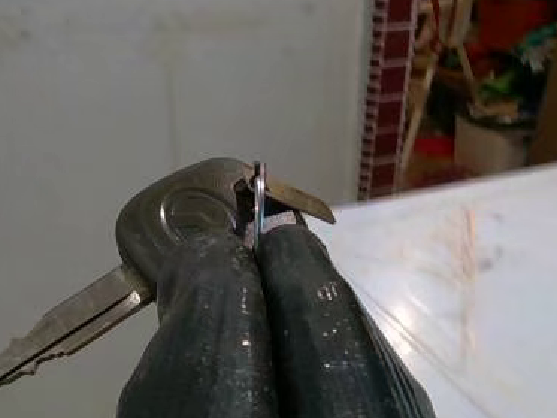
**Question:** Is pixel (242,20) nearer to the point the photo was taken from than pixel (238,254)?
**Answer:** no

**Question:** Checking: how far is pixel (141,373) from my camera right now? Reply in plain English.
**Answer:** Along the camera's viewing axis, pixel (141,373) is 6.4 centimetres out.

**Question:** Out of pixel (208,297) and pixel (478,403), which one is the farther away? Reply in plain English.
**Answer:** From the camera's viewpoint, the farther of pixel (208,297) and pixel (478,403) is pixel (478,403).

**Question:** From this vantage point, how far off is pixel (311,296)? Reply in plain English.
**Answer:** Pixel (311,296) is at a depth of 7.5 centimetres.

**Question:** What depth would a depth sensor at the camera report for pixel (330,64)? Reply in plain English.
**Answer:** The depth of pixel (330,64) is 92.3 centimetres.

